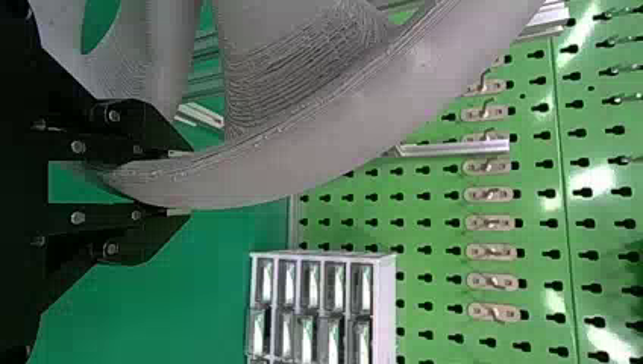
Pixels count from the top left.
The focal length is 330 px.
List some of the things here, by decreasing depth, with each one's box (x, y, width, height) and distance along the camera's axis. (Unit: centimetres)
1. green metal pegboard: [296, 41, 280, 323], 60.8 cm
2. metal bar: [393, 140, 117, 18], 55.4 cm
3. white drawer organizer: [246, 250, 150, 114], 50.9 cm
4. metal pegboard hook: [596, 35, 47, 14], 50.7 cm
5. metal pegboard hook: [599, 64, 44, 12], 50.2 cm
6. metal pegboard hook: [604, 93, 39, 12], 49.6 cm
7. green metal pegboard: [554, 0, 89, 364], 49.6 cm

